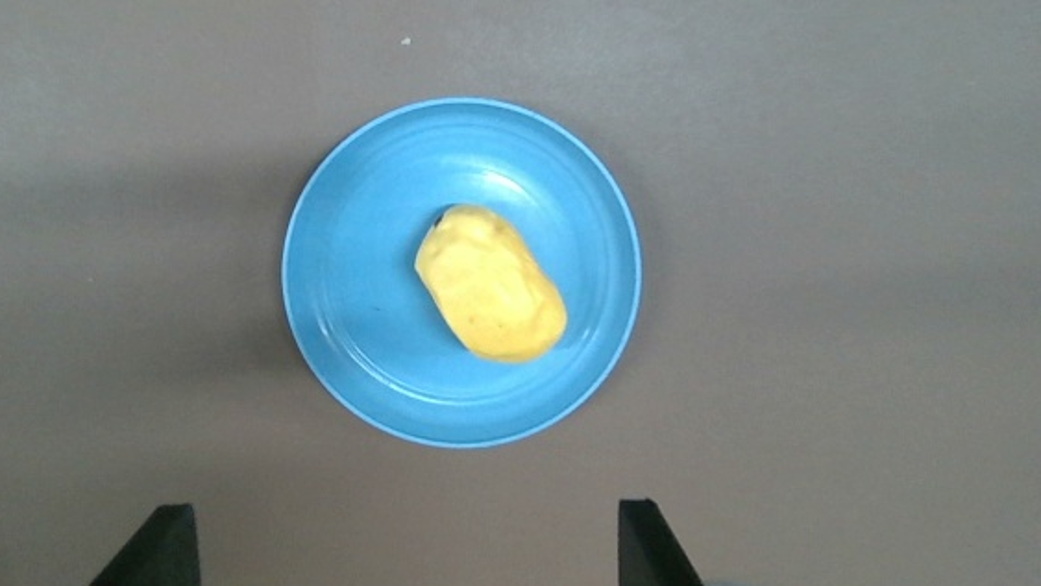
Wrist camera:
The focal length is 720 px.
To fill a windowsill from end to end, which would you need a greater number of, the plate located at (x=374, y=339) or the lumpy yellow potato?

the lumpy yellow potato

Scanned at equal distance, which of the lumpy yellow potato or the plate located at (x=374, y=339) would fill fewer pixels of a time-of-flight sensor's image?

the lumpy yellow potato

